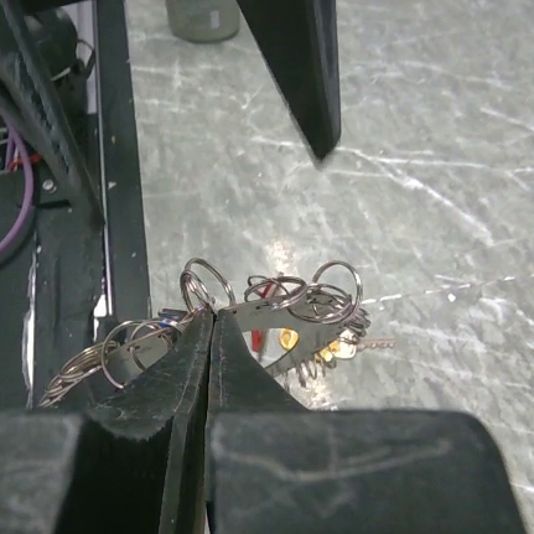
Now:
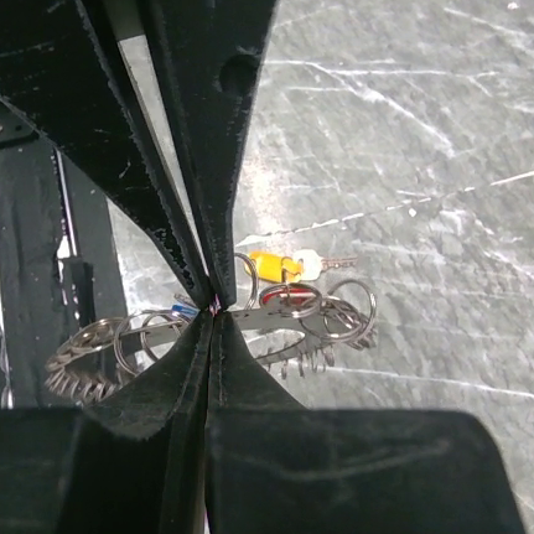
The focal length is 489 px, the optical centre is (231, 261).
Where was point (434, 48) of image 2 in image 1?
[471, 144]
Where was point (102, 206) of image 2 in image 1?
[141, 269]
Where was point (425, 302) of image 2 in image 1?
[465, 391]
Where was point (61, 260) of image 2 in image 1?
[97, 319]
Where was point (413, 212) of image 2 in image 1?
[452, 297]
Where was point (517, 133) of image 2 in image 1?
out of view
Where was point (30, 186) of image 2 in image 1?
[75, 245]
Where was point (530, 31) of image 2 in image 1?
out of view
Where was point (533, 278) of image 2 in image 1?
out of view
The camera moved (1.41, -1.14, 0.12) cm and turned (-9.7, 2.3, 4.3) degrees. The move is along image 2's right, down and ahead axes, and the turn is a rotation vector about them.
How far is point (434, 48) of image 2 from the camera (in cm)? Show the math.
Same point in image 1: (471, 144)
Lens distortion: small
Corrected for the turn = (471, 144) rotated by (9.7, -2.3, -4.3) degrees = (448, 37)
Parallax in x = 448 - 434 = 14 px
Pixels from centre = 448 - 231 = 217 px
Depth = (focal length * move right - pixels from centre * move ahead) / parallax = (489 * 1.41 - 217 * 0.12) / 14 = (689.49 - 26.04) / 14 = 663.45 / 14 = 47.4 cm
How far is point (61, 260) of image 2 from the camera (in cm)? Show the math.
Same point in image 1: (97, 319)
Lens distortion: small
Corrected for the turn = (97, 319) rotated by (9.7, -2.3, -4.3) degrees = (78, 247)
Parallax in x = 78 - 61 = 17 px
Pixels from centre = 78 - 231 = -153 px
Depth = (focal length * move right - pixels from centre * move ahead) / parallax = (489 * 1.41 - (-153) * 0.12) / 17 = (689.49 - (-18.36)) / 17 = 707.85 / 17 = 41.6 cm
